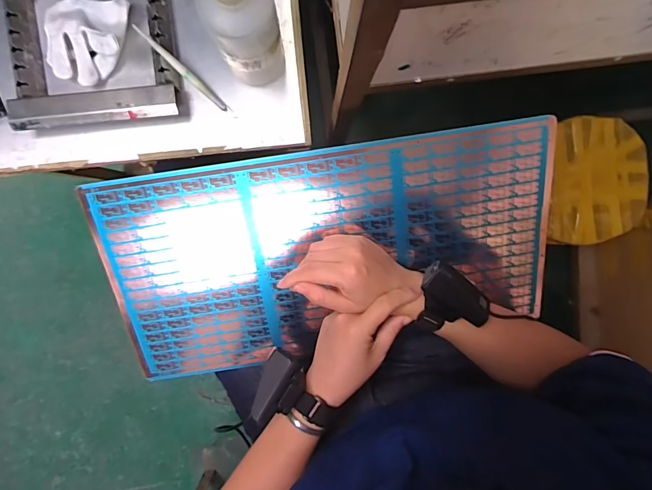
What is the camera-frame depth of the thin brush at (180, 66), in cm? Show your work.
Edge pixels: (131, 26), (235, 115)
Real span across the line of sight ≈ 16.9 cm
Span in pixels = √((235 − 131)² + (115 − 26)²) = 137 px
Focal length ≈ 390 px
Distance = focal length × real span ÷ span in pixels = 390 × 16.9 ÷ 137 = 48.1 cm
